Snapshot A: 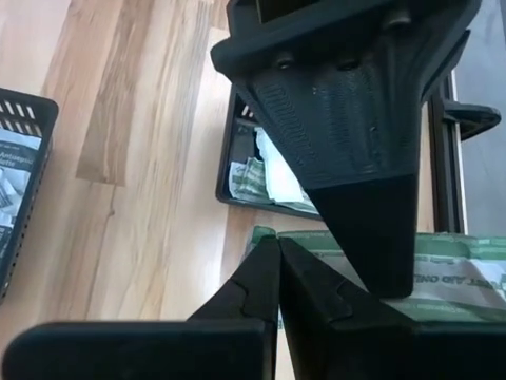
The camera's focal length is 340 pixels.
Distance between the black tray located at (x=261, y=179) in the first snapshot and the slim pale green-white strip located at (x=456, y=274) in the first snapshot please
20.3 centimeters
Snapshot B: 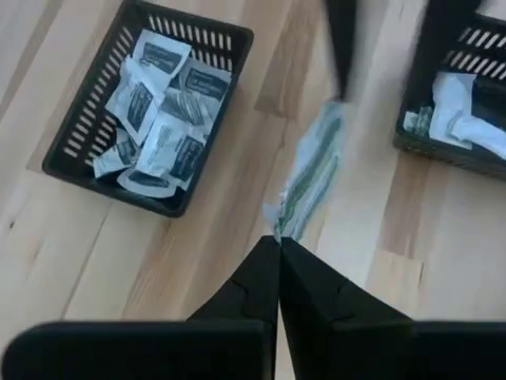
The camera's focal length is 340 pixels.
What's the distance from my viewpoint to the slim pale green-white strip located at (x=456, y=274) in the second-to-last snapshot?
11.5 centimeters
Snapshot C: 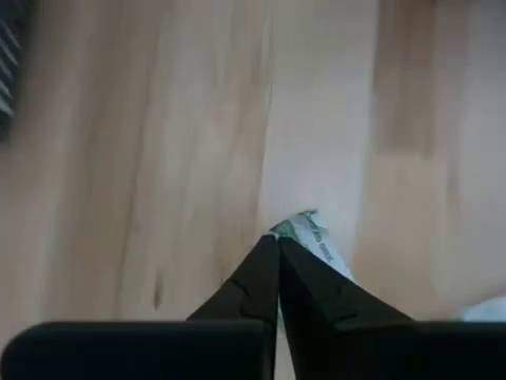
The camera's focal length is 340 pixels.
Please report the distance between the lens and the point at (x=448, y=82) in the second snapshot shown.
28.8 centimeters
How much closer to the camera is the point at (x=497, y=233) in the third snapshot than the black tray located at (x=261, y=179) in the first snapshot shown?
15.5 centimeters
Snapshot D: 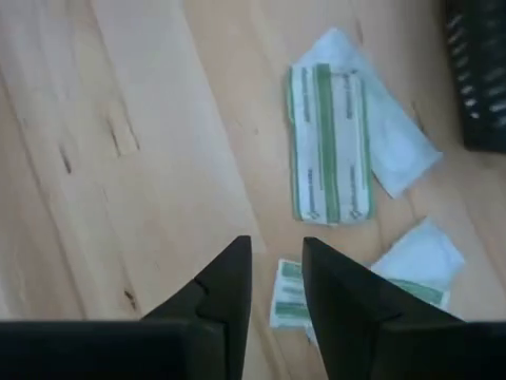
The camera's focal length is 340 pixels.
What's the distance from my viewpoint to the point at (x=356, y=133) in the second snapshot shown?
29.8 centimeters
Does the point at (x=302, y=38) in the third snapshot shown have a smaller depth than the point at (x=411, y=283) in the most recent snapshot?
yep
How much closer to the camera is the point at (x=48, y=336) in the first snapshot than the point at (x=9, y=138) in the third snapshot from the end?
27.3 centimeters
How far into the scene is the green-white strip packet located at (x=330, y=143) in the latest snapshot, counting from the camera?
18.3 centimeters
